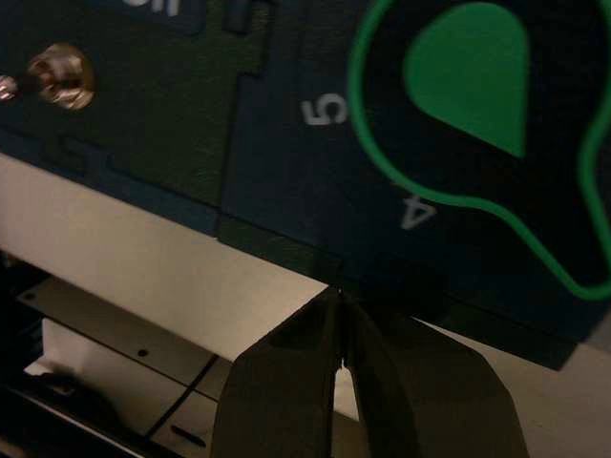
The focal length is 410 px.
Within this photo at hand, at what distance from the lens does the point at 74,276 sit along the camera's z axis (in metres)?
0.271

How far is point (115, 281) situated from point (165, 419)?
20.9 centimetres

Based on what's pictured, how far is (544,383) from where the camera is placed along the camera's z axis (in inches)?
7.63

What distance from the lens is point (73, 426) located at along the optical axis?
1.037 ft

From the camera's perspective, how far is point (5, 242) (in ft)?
0.922

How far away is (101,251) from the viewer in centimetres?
25.5

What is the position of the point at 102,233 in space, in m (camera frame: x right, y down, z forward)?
(-0.123, 0.003, 0.249)

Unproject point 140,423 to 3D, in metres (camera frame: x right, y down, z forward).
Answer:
(-0.170, 0.201, 0.422)

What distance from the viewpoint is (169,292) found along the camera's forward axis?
0.249 meters

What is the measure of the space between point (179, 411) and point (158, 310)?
0.193 m

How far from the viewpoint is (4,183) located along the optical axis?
0.854ft

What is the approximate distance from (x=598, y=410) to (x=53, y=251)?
32.4cm

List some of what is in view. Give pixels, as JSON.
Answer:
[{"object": "green knob", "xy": [475, 71]}]

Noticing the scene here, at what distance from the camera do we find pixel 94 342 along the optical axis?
409mm

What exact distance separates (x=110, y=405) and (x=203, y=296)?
279 millimetres
